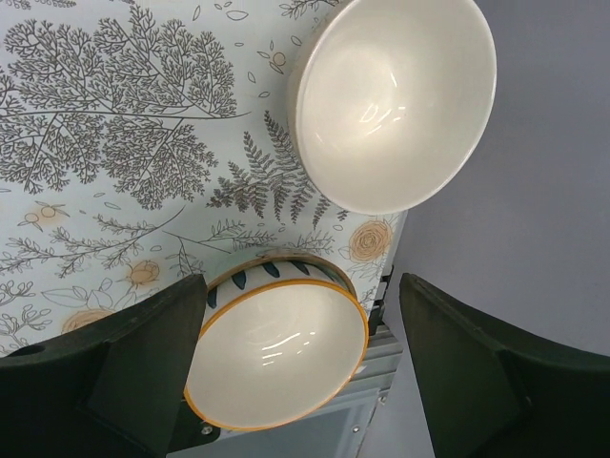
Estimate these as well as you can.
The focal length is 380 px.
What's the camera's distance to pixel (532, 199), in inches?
The depth is 9.6 inches.
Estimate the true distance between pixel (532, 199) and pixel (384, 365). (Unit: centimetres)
Roughly 24.2 centimetres in a straight line.
